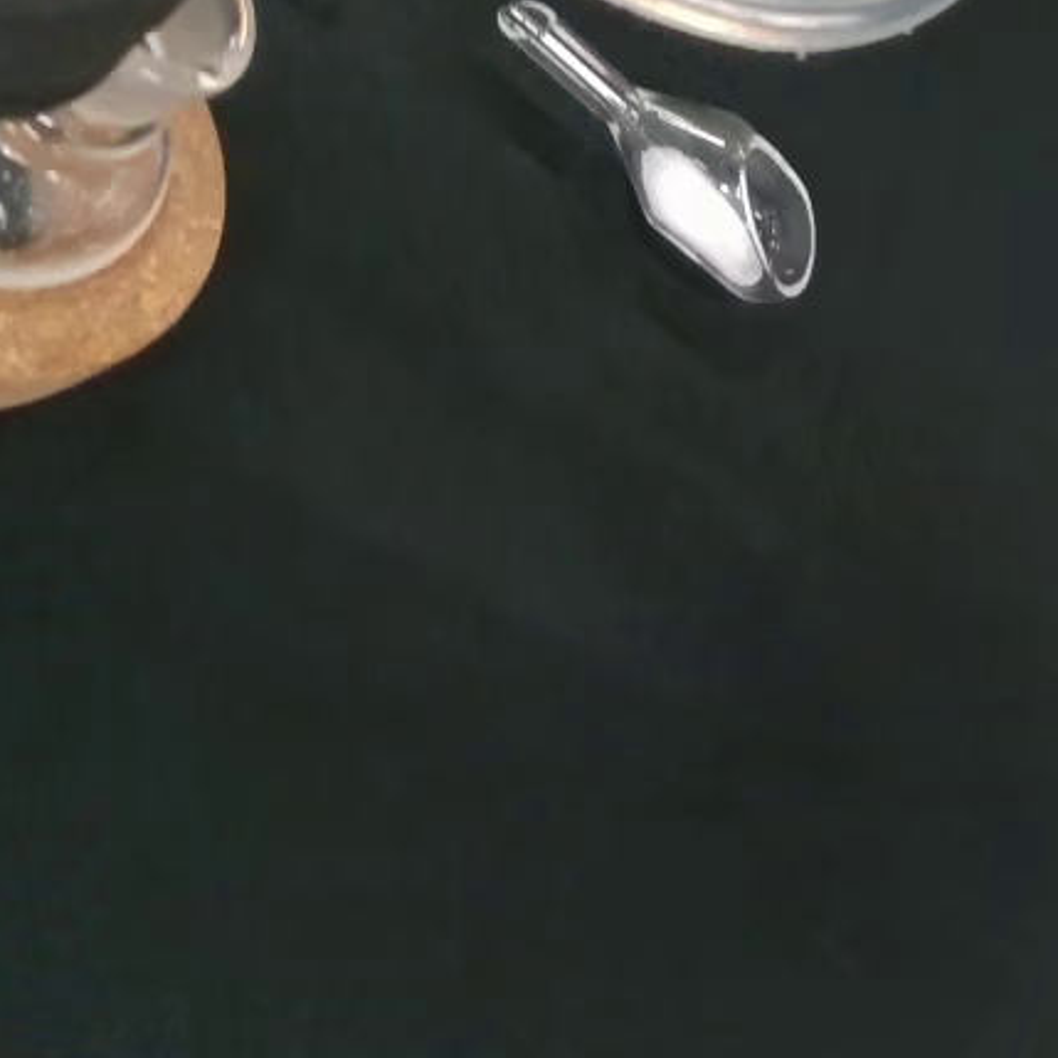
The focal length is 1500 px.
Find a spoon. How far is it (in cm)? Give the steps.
Position in the image: (723, 196)
Endpoints: (526, 0), (808, 283)
Span in pixels = √((808 - 526)² + (283 - 0)²) = 400 px
True span ≈ 10.3 cm
Depth = focal length × true span / span in pixels = 1500 × 10.3 / 400 = 38.6 cm
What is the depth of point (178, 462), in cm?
29.0
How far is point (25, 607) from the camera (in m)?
0.27
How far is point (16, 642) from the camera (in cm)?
26.5
